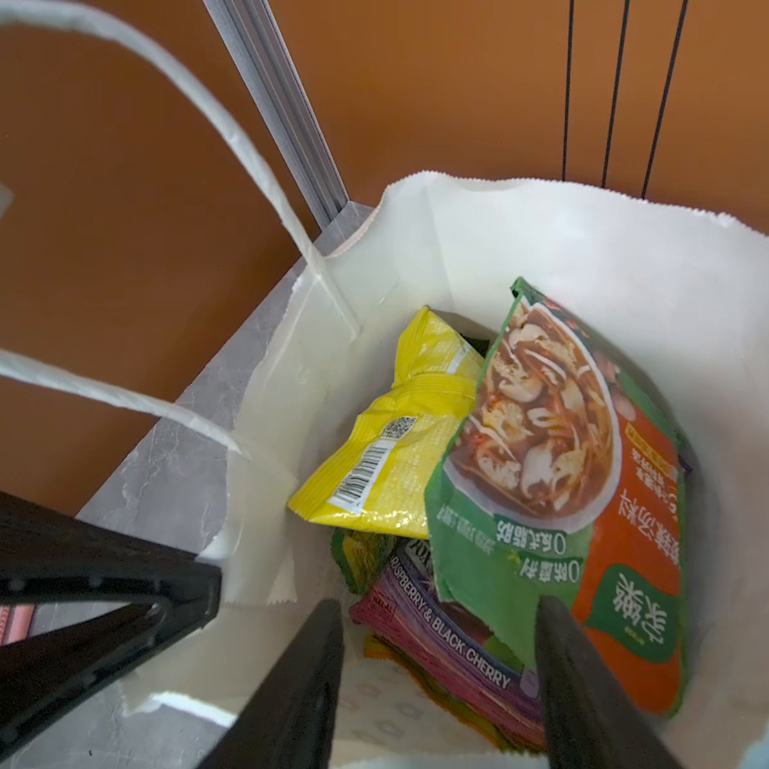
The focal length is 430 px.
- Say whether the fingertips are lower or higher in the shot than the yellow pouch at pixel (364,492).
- lower
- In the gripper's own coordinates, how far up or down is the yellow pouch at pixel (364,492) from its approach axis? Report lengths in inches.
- down: 1.5 inches
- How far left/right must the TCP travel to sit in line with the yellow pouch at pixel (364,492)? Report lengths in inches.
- left: 1.2 inches
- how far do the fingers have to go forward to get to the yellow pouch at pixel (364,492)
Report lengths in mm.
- about 82 millimeters
